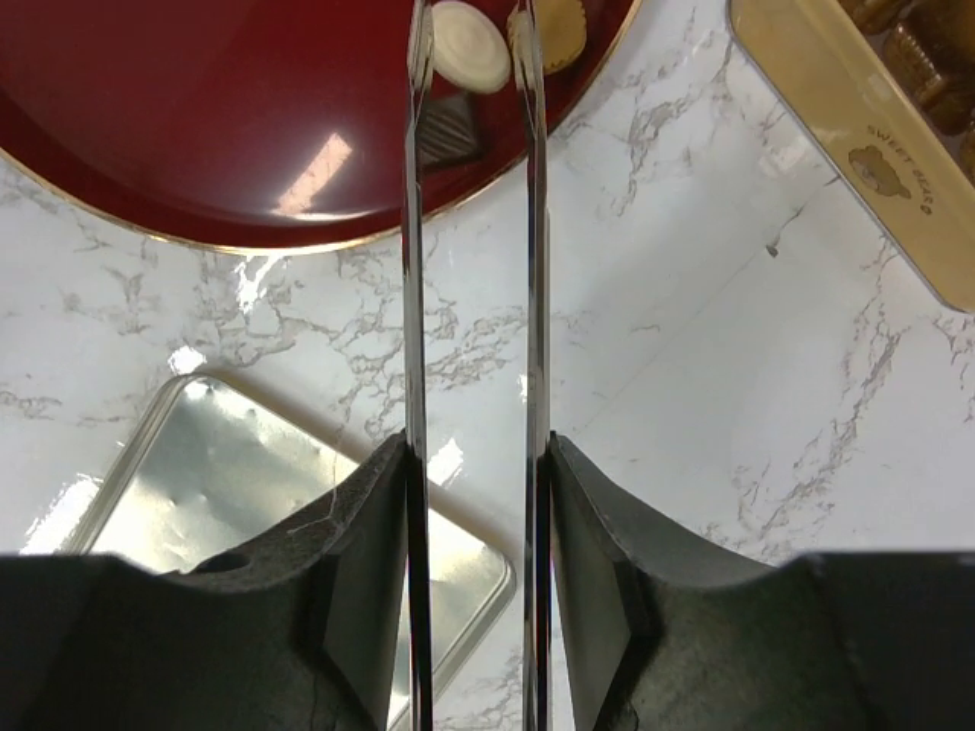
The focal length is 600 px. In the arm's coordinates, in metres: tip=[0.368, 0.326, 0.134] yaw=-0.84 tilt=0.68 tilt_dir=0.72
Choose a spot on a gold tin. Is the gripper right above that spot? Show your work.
Gold tin: at (808, 46)
Going straight down, the gripper lands at: (476, 365)
Error right in the image ~ 0.117 m
Error up in the image ~ 0.120 m
Image right, in the arm's axes = (cos(yaw), sin(yaw)) = (cos(-0.84), sin(-0.84)) = (0.667, -0.745)
Image up, in the arm's axes = (-sin(yaw), cos(yaw)) = (0.745, 0.667)
Move = error right * image right + error up * image up = 0.117 * (0.667, -0.745) + 0.120 * (0.745, 0.667) = (0.167, -0.007) m
Goal = tip + move = (0.368, 0.326) + (0.167, -0.007) = (0.535, 0.319) m
Distance to move = sqrt(0.167**2 + (-0.007)**2) = 0.167 m
Lined up (within 0.02 m)? 0.167 >= 0.02, so no
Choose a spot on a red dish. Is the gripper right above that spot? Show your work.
Red dish: at (215, 122)
Going straight down, the gripper lands at: (476, 365)
Error right in the image ~ -0.105 m
Error up in the image ~ 0.102 m
Image right, in the arm's axes = (cos(yaw), sin(yaw)) = (cos(-0.84), sin(-0.84)) = (0.667, -0.745)
Image up, in the arm's axes = (-sin(yaw), cos(yaw)) = (0.745, 0.667)
Move = error right * image right + error up * image up = -0.105 * (0.667, -0.745) + 0.102 * (0.745, 0.667) = (0.006, 0.146) m
Goal = tip + move = (0.368, 0.326) + (0.006, 0.146) = (0.374, 0.472) m
Distance to move = sqrt(0.006**2 + 0.146**2) = 0.146 m
Lined up (within 0.02 m)? 0.146 >= 0.02, so no
